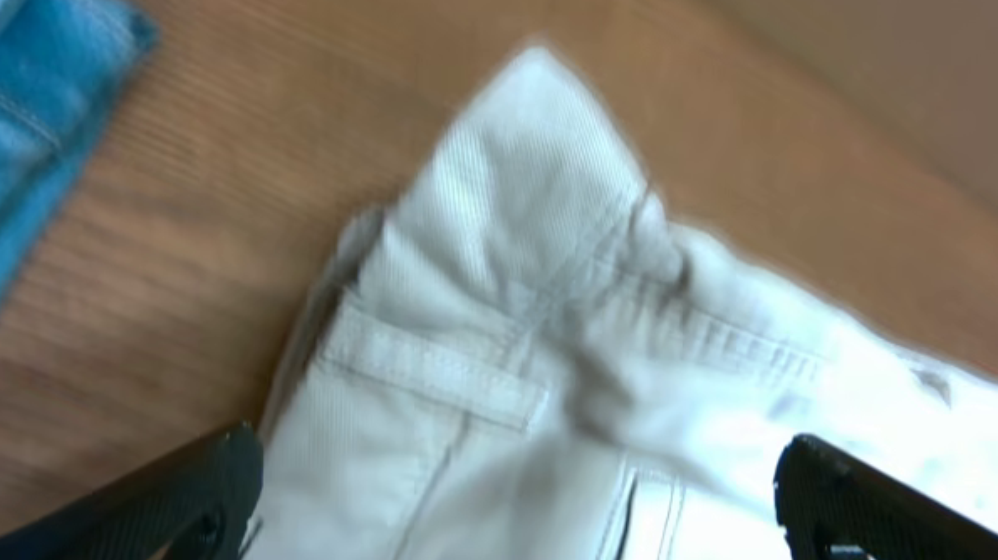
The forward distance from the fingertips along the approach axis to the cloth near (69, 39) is 8.7 cm.
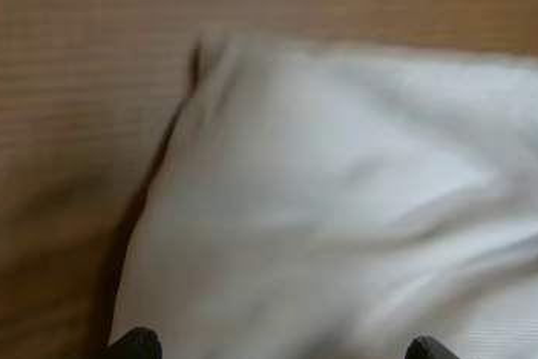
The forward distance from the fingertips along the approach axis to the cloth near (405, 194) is 10.8 cm.
